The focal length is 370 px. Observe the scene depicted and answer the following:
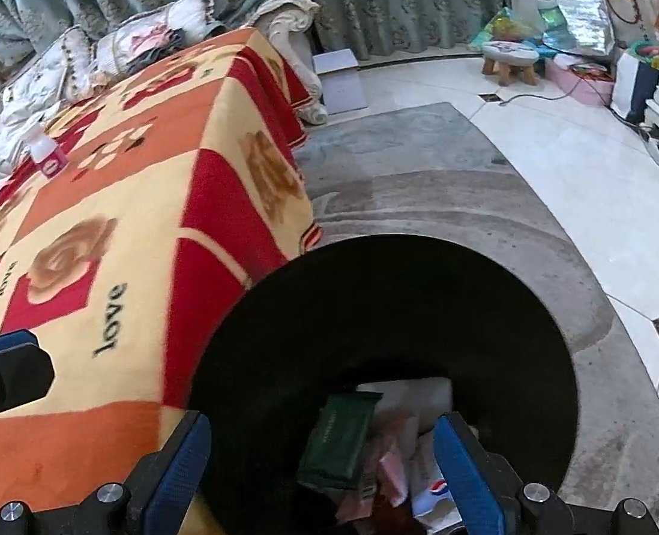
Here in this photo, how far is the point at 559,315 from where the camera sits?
0.657m

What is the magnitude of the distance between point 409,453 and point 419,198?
791mm

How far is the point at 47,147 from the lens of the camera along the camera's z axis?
18.00 inches

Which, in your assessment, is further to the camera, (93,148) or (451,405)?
(93,148)

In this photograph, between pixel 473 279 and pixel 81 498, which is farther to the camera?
pixel 473 279

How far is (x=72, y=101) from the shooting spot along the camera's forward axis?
1367 millimetres

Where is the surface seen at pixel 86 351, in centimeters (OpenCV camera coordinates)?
(-16.4, 5.1, 20.6)

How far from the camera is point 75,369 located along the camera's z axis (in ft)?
0.652

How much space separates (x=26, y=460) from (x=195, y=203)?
0.788 feet

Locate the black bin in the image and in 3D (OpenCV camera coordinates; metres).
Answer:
[373, 316], at (0.033, 0.036, 0.273)

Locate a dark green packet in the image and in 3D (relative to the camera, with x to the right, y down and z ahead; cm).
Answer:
[340,448], at (0.9, 13.8, 25.9)

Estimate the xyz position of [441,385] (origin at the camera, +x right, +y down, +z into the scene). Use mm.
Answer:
(99, 101, 302)

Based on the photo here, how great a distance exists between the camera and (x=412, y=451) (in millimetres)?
271

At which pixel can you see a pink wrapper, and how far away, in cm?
(395, 469), 24.1 cm

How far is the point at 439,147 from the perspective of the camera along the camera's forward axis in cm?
110.8

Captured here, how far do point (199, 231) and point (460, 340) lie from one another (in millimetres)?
216

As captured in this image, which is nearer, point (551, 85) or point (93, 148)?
point (93, 148)

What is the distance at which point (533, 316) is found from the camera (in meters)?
0.179

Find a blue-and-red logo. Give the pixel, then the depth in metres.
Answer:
(433, 496), 0.228 metres

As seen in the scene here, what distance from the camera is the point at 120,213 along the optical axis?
0.313m

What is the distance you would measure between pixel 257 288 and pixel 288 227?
339 millimetres
